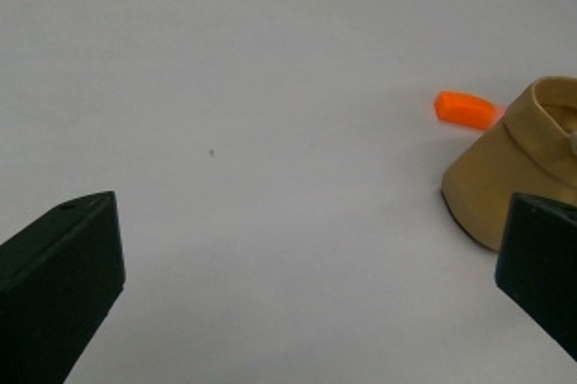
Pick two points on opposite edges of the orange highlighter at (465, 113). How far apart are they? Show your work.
Actual size ≈ 2.4 cm
Endpoints: (463, 125), (471, 94)
Apparent size = sqrt((471 - 463)^2 + (125 - 94)^2) = 32 px
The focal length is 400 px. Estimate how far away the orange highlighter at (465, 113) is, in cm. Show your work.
Distance from the camera = focal length * actual size / apparent size = 400 * 2.4 / 32 = 30.0 cm
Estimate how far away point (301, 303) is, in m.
0.190
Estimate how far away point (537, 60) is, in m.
0.414
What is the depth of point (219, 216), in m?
0.210
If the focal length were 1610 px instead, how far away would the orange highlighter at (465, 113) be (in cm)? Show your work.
Distance from the camera = focal length * actual size / apparent size = 1610 * 2.4 / 32 = 120.8 cm
